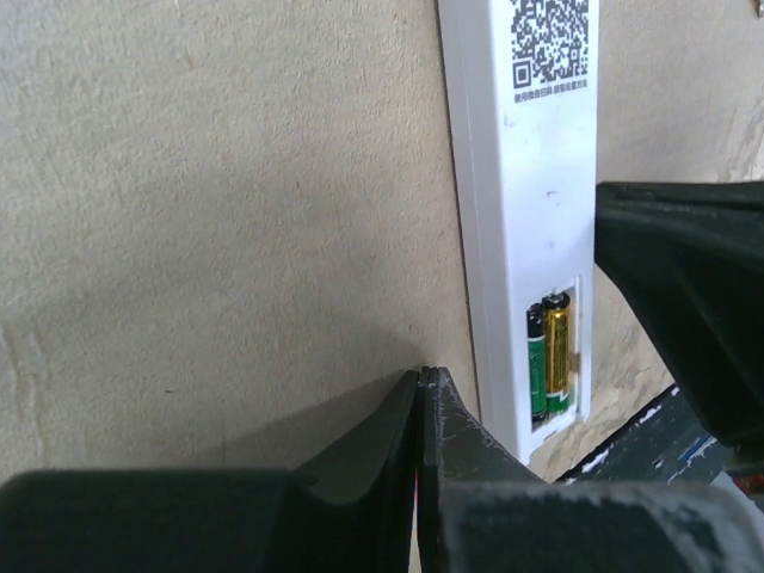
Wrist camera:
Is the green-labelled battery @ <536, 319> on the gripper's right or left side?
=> right
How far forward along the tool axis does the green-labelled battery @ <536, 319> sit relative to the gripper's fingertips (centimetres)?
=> 1.0cm
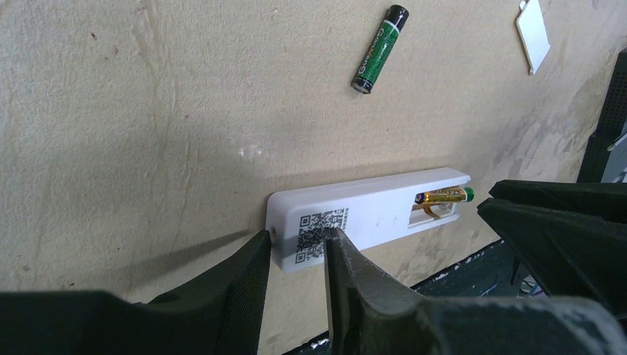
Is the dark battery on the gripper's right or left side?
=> right
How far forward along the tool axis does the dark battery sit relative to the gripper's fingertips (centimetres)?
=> 6.9cm
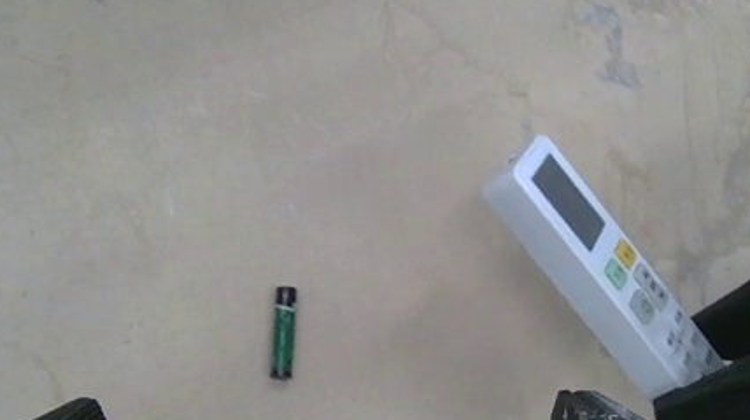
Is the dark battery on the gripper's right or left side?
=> left
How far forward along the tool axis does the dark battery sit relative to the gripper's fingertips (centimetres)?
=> 14.6cm
